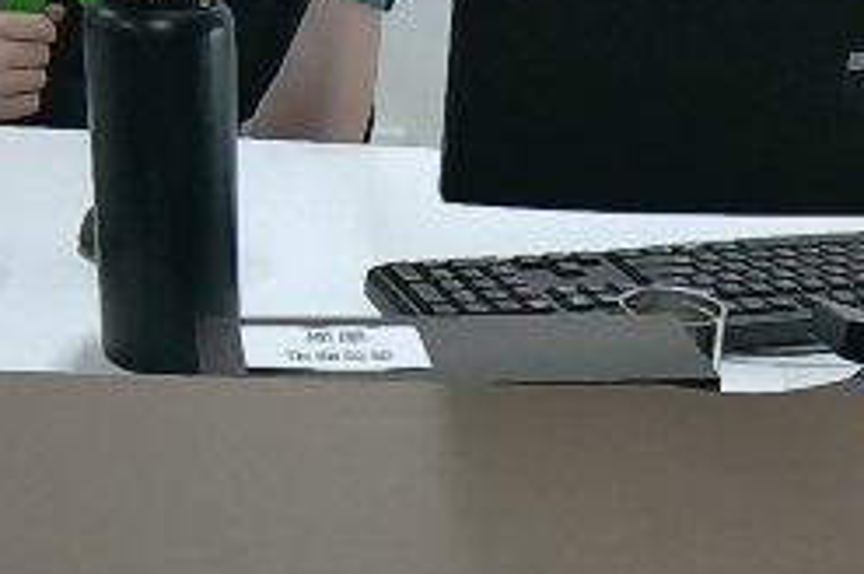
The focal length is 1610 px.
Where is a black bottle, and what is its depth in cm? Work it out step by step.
Pixel: (159, 33)
Edges: (92, 139), (235, 133)
Size in pixels = sqrt((235 - 92)^2 + (139 - 133)^2) = 143 px
True size: about 6.8 cm
Distance = focal length * true size / size in pixels = 1610 * 6.8 / 143 = 76.6 cm
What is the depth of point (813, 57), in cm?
69.6
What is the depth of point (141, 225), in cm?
79.4
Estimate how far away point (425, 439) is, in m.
0.56
